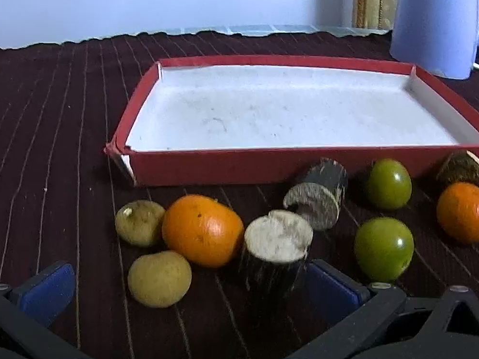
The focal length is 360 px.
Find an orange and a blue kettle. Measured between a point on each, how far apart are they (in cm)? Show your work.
Orange: pixel (200, 227), depth ≈ 16.8 cm
Blue kettle: pixel (438, 34), depth ≈ 40.7 cm
Gap across the image ≈ 43.0 cm
Depth gap = 40.7 - 16.8 = 23.9 cm
Distance = √(gap across the image² + depth gap²) = √(43.0² + 23.9²) = 49.2 cm
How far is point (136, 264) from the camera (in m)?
0.165
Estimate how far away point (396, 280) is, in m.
0.166
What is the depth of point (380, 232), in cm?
16.2
